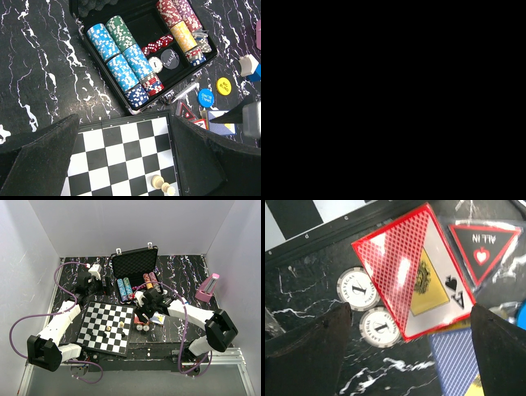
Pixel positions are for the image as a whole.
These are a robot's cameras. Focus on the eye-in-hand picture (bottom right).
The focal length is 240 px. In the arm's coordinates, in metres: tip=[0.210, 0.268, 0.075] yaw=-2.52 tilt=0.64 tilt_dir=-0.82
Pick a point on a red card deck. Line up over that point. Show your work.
Red card deck: at (411, 272)
Going straight down, the gripper lands at: (414, 291)
Gap right in the picture ≈ -0.002 m
Gap up in the picture ≈ 0.015 m
Picture right, in the arm's axes = (cos(yaw), sin(yaw)) = (cos(-2.52), sin(-2.52)) = (-0.813, -0.582)
Picture up, in the arm's axes = (-sin(yaw), cos(yaw)) = (0.582, -0.813)
Move = gap right · picture right + gap up · picture up = -0.002 · (-0.813, -0.582) + 0.015 · (0.582, -0.813) = (0.010, -0.011) m
Goal = tip + move = (0.210, 0.268) + (0.010, -0.011) = (0.220, 0.257) m
Length of the move = √(0.010² + (-0.011)²) = 0.015 m
Lined up to begin with (within 0.02 m)? 0.015 < 0.02, so yes
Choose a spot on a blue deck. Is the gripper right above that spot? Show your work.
Blue deck: at (467, 374)
Going straight down, the gripper lands at: (414, 291)
Gap right in the picture ≈ 0.046 m
Gap up in the picture ≈ -0.072 m
Picture right, in the arm's axes = (cos(yaw), sin(yaw)) = (cos(-2.52), sin(-2.52)) = (-0.813, -0.582)
Picture up, in the arm's axes = (-sin(yaw), cos(yaw)) = (0.582, -0.813)
Move = gap right · picture right + gap up · picture up = 0.046 · (-0.813, -0.582) + (-0.072) · (0.582, -0.813) = (-0.079, 0.032) m
Goal = tip + move = (0.210, 0.268) + (-0.079, 0.032) = (0.131, 0.300) m
Length of the move = √((-0.079)² + 0.032²) = 0.085 m
Lined up (within 0.02 m)? 0.085 ≥ 0.02, so no
